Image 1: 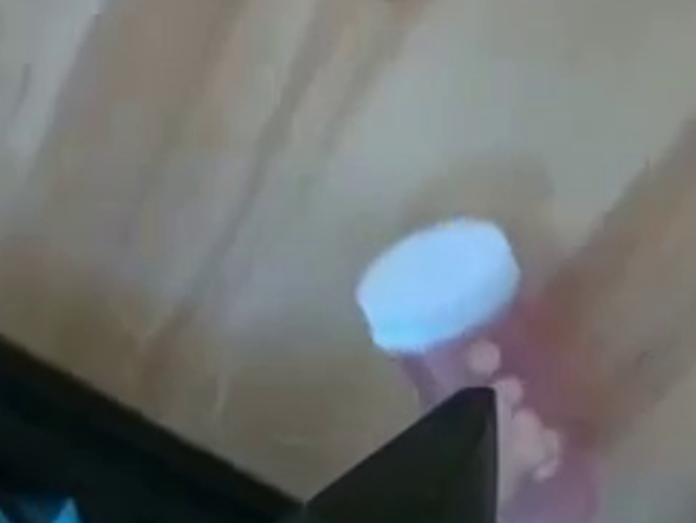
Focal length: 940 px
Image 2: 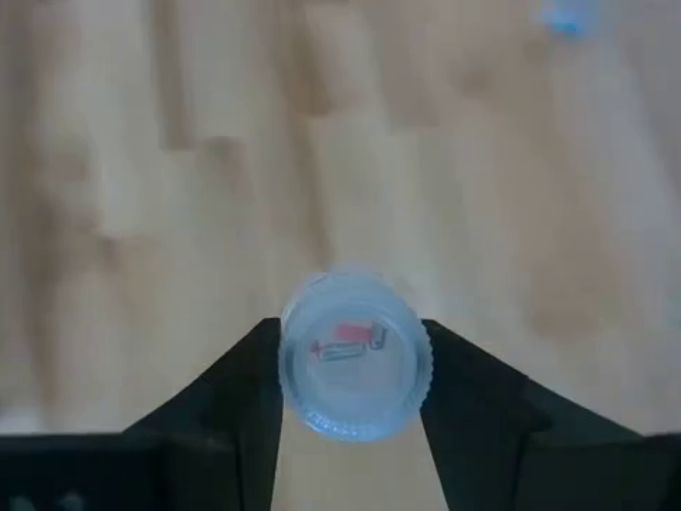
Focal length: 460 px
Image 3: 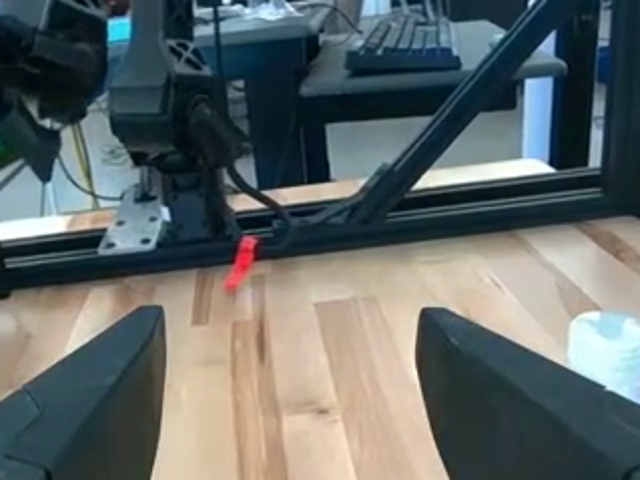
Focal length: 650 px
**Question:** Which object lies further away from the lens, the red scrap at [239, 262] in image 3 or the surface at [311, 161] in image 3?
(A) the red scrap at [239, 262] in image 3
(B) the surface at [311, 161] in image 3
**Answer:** B

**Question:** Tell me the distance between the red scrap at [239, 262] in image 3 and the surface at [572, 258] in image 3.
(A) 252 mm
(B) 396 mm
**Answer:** A

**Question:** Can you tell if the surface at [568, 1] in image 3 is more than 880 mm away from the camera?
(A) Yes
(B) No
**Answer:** B

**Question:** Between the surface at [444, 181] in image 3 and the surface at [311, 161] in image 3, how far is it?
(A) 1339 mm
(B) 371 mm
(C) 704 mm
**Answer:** B

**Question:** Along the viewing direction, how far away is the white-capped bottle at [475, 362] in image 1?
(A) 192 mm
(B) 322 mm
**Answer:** A

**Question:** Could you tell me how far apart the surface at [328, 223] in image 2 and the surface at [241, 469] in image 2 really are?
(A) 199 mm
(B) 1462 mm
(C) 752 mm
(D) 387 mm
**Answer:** A

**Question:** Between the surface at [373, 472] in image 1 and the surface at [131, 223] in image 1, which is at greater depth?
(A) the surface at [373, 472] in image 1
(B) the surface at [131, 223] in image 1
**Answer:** B

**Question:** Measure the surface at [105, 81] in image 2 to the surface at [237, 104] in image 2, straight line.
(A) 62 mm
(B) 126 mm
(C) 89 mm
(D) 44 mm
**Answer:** C

